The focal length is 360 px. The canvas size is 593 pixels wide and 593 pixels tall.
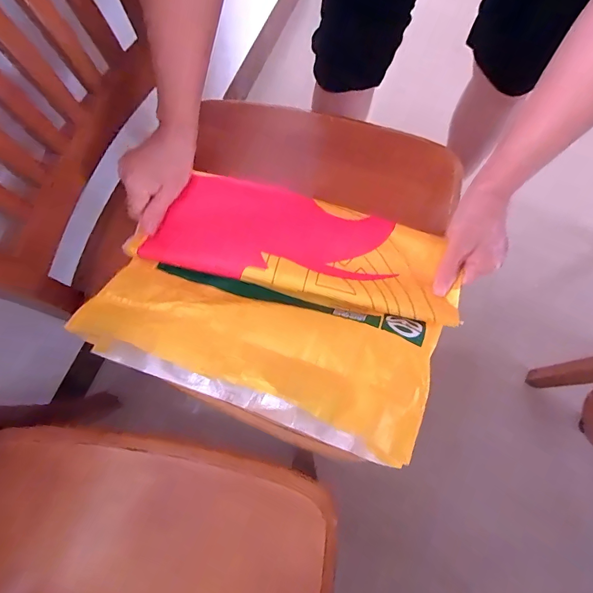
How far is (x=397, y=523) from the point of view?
40.09 inches

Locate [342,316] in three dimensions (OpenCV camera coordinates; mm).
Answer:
(50, 21, 392)

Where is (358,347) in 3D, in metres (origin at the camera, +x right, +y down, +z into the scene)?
(0.062, 0.051, 0.362)

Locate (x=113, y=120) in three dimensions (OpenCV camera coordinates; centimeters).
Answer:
(-21.4, -20.6, 42.1)

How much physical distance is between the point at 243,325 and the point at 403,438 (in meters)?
0.18

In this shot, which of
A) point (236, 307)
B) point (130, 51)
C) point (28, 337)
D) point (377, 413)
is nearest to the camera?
point (377, 413)

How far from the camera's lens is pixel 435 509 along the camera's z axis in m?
0.99

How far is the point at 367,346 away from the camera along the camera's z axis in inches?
14.25

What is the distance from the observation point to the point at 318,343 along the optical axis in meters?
0.36

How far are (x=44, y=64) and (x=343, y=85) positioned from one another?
1.300ft

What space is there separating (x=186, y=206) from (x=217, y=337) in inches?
6.93

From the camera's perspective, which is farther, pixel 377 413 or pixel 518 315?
pixel 518 315

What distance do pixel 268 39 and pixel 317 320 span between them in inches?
38.74

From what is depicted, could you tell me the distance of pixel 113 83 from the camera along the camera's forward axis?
16.12 inches

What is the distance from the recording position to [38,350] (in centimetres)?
61.3

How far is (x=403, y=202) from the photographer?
0.48 m

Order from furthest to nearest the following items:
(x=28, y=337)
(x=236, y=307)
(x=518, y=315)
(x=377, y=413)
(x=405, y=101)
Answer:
1. (x=518, y=315)
2. (x=405, y=101)
3. (x=28, y=337)
4. (x=236, y=307)
5. (x=377, y=413)

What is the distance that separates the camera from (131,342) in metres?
0.35

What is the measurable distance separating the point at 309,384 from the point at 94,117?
0.37 meters

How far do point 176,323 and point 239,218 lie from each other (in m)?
0.16

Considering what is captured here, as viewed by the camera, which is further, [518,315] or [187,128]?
[518,315]

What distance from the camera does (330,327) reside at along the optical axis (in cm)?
37.2

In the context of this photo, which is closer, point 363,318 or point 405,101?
point 363,318
